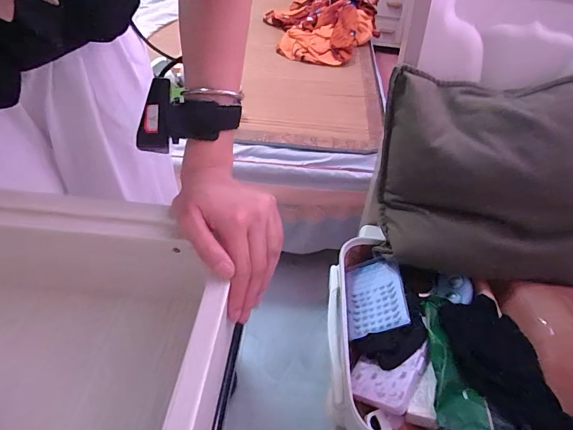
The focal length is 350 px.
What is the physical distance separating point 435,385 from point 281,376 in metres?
0.57

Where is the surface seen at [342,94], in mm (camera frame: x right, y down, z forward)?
(171, -364, 1036)

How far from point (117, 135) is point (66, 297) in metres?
0.22

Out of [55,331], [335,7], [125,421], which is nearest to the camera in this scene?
[125,421]

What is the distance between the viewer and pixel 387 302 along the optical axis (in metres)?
0.55

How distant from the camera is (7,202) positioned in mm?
359

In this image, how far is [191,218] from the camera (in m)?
0.30

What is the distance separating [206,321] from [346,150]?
631 millimetres

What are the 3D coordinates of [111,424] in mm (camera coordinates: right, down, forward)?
(-159, 190, 354)

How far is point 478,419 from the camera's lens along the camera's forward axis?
434mm

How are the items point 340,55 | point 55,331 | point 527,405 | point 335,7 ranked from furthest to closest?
point 335,7 > point 340,55 > point 527,405 > point 55,331

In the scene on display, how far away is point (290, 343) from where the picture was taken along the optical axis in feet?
3.29

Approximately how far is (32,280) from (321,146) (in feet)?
2.00

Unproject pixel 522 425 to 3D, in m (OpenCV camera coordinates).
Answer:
(0.285, 0.252, 0.426)

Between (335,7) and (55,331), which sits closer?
(55,331)

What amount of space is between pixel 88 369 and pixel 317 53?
43.59 inches

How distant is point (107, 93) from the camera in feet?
1.53

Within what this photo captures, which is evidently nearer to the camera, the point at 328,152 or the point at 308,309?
the point at 328,152

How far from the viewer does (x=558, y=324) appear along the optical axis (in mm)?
483

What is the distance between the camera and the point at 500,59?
63.1 cm

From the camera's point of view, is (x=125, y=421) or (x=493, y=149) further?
(x=493, y=149)

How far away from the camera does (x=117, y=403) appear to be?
364mm

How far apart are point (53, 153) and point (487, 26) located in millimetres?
822
